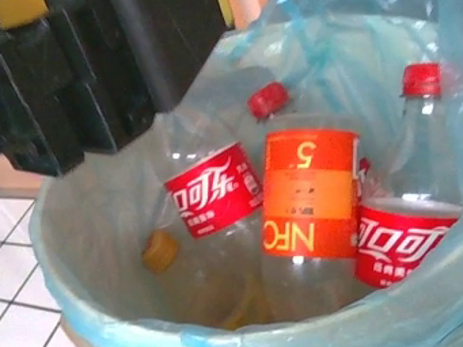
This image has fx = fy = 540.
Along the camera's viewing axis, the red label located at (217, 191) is 354 millimetres out.
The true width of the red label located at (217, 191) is 57 millimetres.
